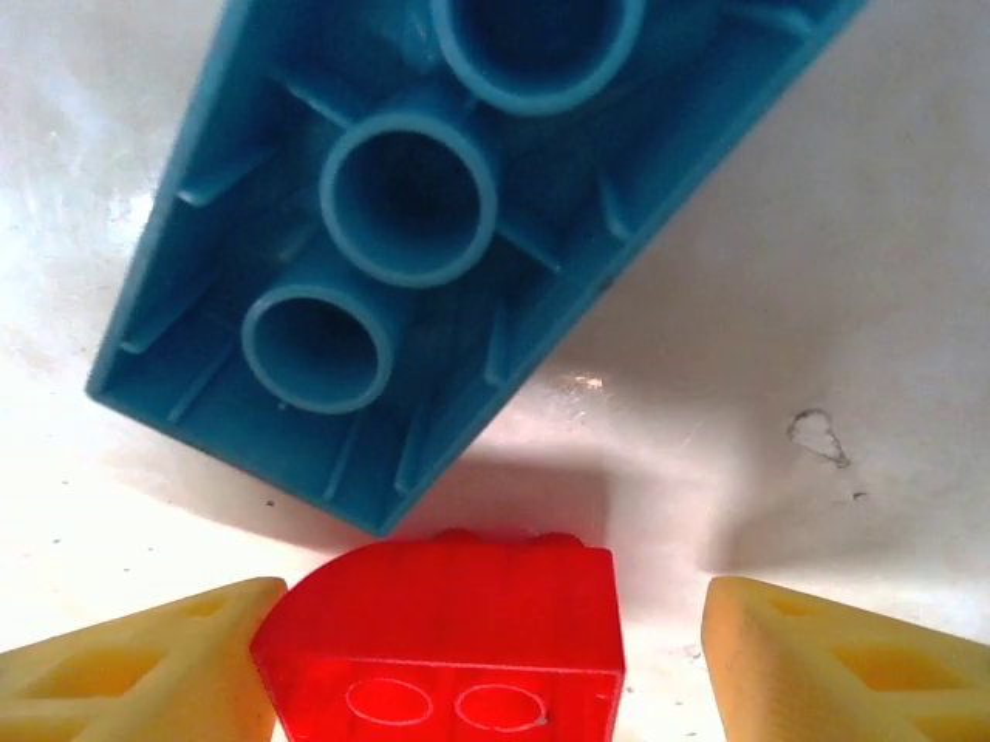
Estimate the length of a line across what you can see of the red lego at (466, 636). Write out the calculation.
True span ≈ 4.8 cm
Opposite edges: (256, 636), (621, 636)
Span in pixels = 621 - 256 = 365 px
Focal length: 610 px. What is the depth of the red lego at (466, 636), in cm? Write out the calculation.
Depth = focal length · true span / span in pixels = 610 · 4.8 / 365 = 8.0 cm
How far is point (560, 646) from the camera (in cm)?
7.2
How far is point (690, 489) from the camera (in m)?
0.089
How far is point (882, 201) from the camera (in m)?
0.064
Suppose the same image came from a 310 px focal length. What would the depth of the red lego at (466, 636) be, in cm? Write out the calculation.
Depth = focal length · true span / span in pixels = 310 · 4.8 / 365 = 4.1 cm
